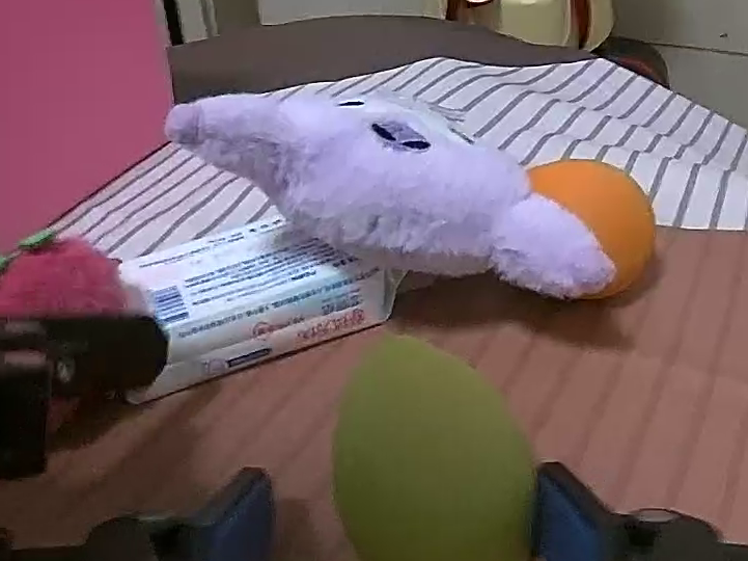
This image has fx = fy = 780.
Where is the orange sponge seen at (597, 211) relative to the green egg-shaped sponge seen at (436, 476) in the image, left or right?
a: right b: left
a: right

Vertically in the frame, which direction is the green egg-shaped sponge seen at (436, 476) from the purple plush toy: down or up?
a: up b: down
b: down

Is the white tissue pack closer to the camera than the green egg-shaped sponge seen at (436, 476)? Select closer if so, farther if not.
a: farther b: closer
a: farther

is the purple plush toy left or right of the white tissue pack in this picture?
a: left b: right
b: right

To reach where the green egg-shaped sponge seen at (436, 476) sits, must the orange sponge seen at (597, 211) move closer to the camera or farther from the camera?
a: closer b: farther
a: closer

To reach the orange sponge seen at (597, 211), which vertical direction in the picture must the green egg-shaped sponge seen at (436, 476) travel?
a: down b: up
b: up

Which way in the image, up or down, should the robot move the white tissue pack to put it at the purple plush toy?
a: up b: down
a: up

